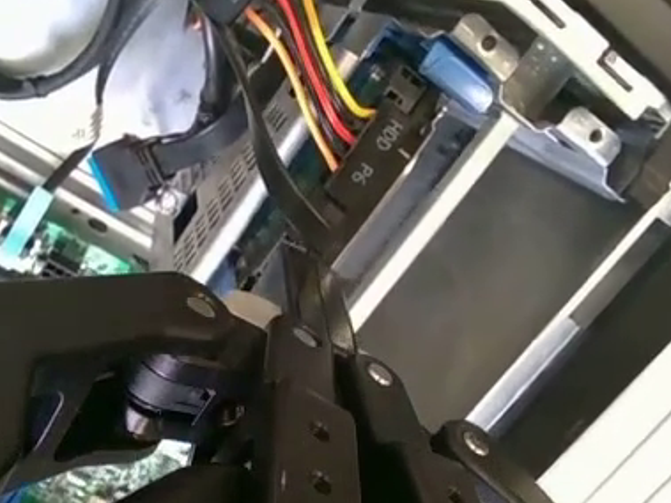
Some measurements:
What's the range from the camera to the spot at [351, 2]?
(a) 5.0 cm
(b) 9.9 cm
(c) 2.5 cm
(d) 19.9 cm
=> d
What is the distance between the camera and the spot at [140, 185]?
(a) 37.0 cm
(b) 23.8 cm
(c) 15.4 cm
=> b
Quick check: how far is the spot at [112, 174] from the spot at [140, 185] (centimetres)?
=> 1.2 cm
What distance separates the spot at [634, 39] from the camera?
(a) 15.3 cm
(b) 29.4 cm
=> a
